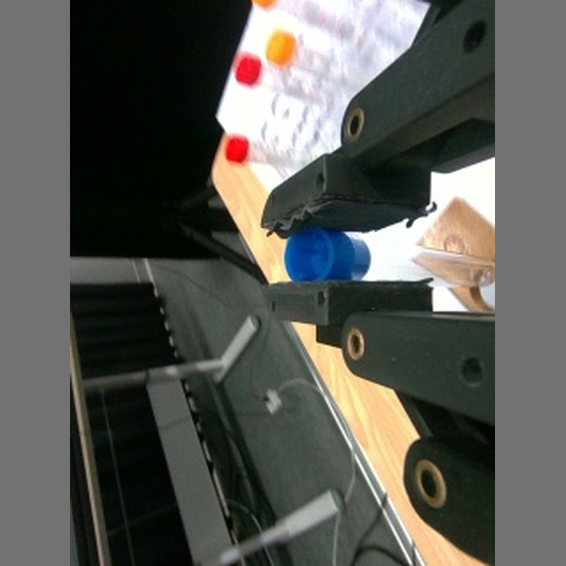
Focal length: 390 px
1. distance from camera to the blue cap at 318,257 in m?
0.10 meters.
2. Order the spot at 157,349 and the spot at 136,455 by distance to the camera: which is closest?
The nearer one is the spot at 136,455.
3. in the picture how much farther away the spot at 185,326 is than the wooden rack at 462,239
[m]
The spot at 185,326 sits 2.08 meters further back.
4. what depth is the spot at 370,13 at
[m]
It's about 0.26 meters away.
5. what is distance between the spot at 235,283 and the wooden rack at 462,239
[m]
Around 1.62 meters, point to point.
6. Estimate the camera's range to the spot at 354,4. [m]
Looks like 0.27 meters.
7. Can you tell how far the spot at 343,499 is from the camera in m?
1.24 meters from the camera.
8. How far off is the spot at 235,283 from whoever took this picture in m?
Roughly 1.78 meters.
